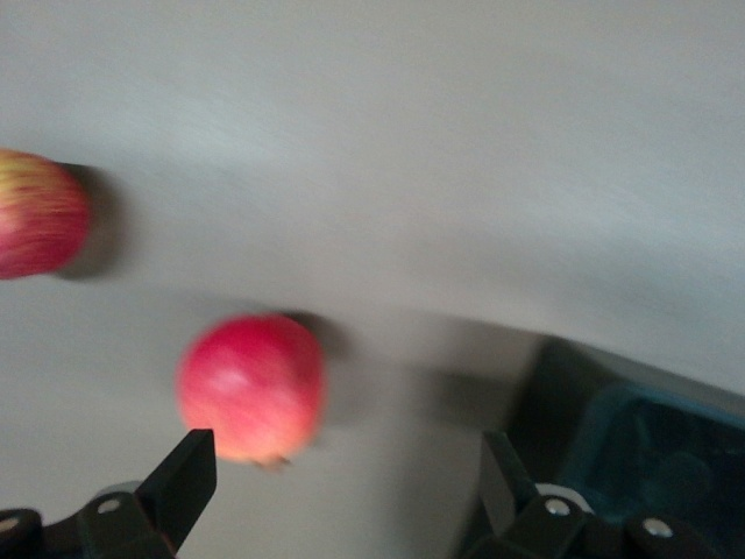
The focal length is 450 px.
How far do you have to raise or lower the gripper, in its own frame, to point straight at the apple at (44, 214) (centimetres)? Format: JSON Positive means up.
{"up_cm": 9.2}
how far is the apple at (44, 214) off the gripper centerline, left or right (centimetres)? Format: JSON Use signs: + is right.
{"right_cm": -15.7}
How far in the gripper's pointing direction does the apple at (44, 214) lie beyond the fingertips (centimetres)? Format: JSON
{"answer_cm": 7.0}
